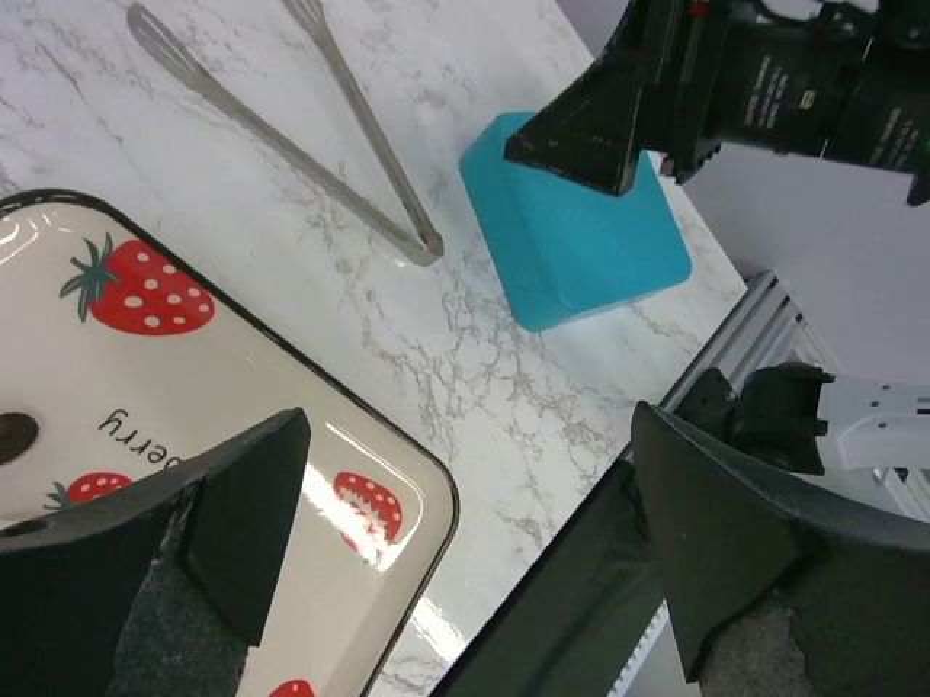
[request] From this vantage point, how far off is the tray located at (327, 421) in centimeters?
[reply] ~40.3 cm.
[request] Where's the tray located at (327, 421) relative to the claw, left or right?
[reply] Left.
